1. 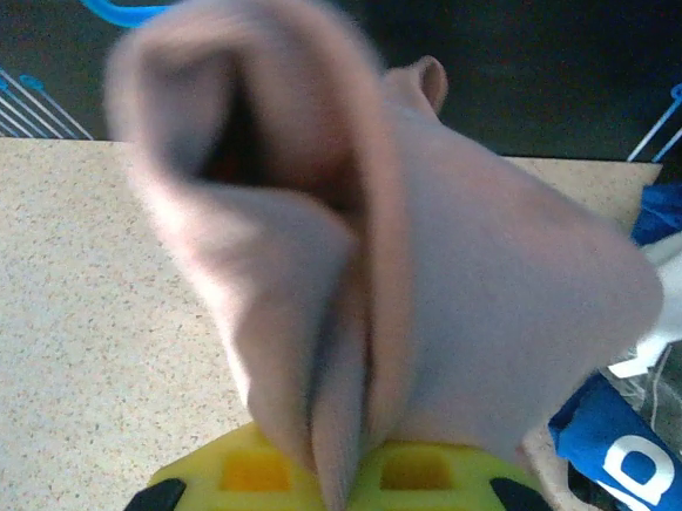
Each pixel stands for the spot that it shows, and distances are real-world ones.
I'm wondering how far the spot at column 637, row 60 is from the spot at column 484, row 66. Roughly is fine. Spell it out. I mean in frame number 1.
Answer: nine centimetres
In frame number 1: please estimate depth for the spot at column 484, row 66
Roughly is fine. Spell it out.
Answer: thirty centimetres
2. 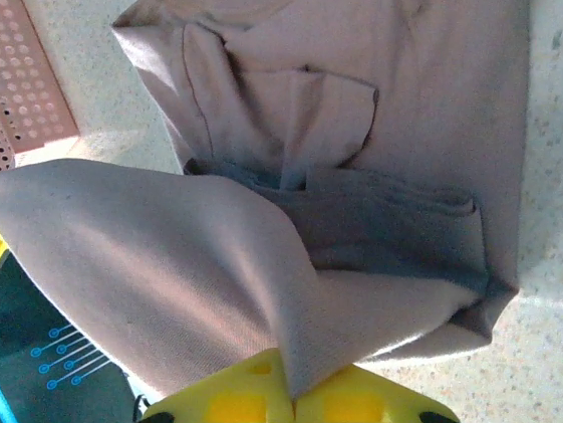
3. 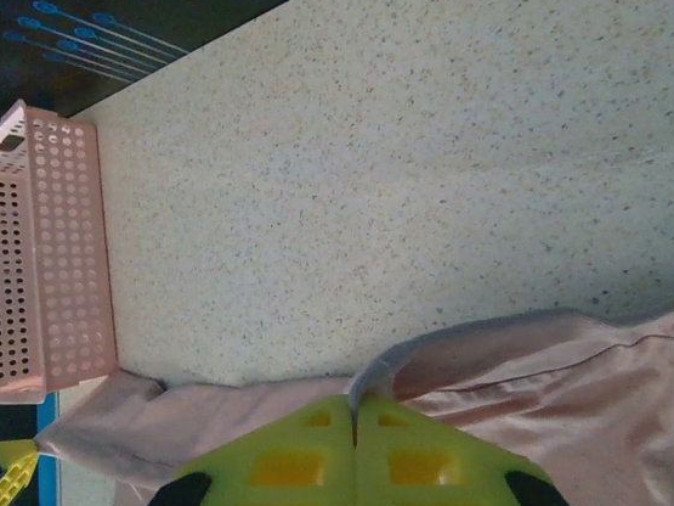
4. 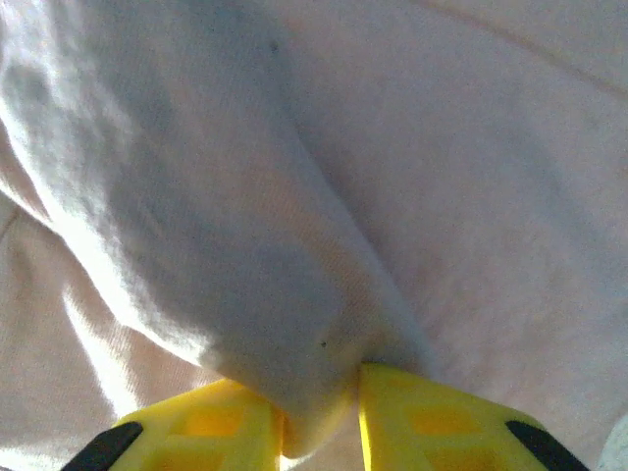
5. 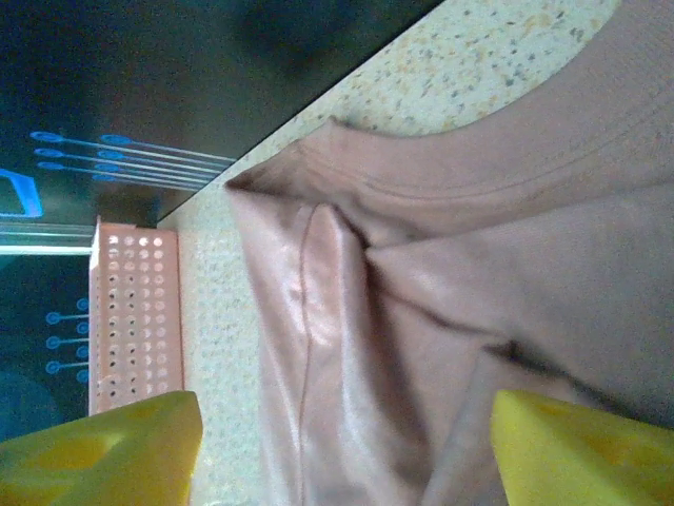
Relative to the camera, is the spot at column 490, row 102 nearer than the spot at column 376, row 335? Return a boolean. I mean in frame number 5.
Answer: true
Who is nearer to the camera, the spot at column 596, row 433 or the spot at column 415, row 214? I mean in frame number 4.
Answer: the spot at column 415, row 214
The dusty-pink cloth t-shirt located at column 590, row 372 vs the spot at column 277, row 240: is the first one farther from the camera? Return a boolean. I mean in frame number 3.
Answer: false
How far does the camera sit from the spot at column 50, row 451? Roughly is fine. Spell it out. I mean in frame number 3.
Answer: forty-nine centimetres
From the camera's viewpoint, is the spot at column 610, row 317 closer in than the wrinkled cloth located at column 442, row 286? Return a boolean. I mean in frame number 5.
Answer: true
